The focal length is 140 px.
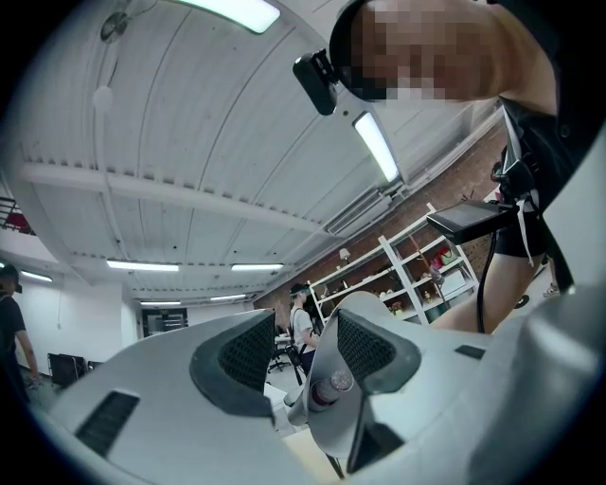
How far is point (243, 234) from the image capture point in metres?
2.462

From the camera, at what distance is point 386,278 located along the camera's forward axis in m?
2.631

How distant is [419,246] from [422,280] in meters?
0.867

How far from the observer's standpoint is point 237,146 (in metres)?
1.206

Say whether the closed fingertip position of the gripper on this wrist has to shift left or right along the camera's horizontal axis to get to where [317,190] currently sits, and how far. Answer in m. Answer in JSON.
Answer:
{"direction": "right", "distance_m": 0.203}

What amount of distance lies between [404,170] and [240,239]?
320.8 cm

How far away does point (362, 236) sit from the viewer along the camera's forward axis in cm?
325.9

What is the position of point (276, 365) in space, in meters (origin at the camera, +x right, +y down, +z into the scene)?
(-0.740, 3.398, 3.133)

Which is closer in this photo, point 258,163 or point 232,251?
point 258,163

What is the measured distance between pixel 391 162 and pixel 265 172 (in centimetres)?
156.7

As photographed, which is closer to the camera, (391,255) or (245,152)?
(245,152)

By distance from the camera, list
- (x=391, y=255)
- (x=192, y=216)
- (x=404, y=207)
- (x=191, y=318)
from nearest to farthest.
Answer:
1. (x=192, y=216)
2. (x=391, y=255)
3. (x=404, y=207)
4. (x=191, y=318)

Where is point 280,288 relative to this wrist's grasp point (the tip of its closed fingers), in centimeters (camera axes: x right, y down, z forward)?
(-86.9, 171.3, 496.0)

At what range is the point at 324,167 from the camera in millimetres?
1808

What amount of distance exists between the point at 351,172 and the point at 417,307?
2383 mm

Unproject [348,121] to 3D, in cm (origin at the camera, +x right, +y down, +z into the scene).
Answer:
(50.5, -134.4, 130.6)

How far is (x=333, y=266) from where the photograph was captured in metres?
3.711

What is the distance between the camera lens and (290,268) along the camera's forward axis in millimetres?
4524

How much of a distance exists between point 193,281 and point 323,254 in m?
3.748

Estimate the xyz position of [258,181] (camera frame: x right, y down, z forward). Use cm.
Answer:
(-57.3, -73.5, 166.0)

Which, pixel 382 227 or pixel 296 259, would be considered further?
pixel 296 259

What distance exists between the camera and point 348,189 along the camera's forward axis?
2397mm

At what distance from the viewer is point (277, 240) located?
305.1 cm

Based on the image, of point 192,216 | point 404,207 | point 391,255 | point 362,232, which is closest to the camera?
point 192,216

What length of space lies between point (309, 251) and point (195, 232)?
291.6 centimetres

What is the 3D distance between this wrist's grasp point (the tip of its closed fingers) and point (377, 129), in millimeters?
1631

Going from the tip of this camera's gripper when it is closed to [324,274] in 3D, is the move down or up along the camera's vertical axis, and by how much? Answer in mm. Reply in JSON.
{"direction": "down", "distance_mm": 886}
